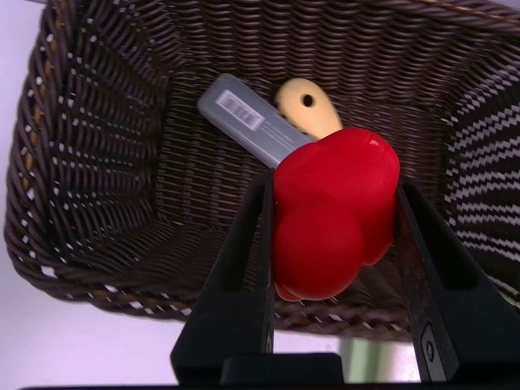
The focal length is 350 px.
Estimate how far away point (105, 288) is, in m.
0.169
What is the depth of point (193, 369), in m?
0.062
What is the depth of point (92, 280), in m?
0.170
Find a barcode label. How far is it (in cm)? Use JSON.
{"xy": [230, 102], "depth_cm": 26.8}
